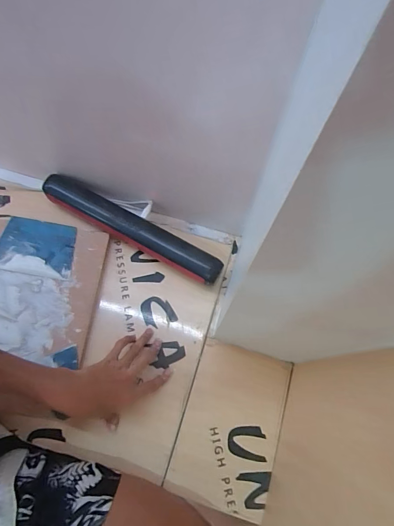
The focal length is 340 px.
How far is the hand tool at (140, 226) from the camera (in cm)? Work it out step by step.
Opposite edges: (44, 180), (218, 277)
Real size across the view ≈ 34.3 cm
Size in the image = √((218 - 44)² + (277 - 180)²) = 199 px
Depth = focal length × real size / size in the image = 340 × 34.3 / 199 = 58.6 cm
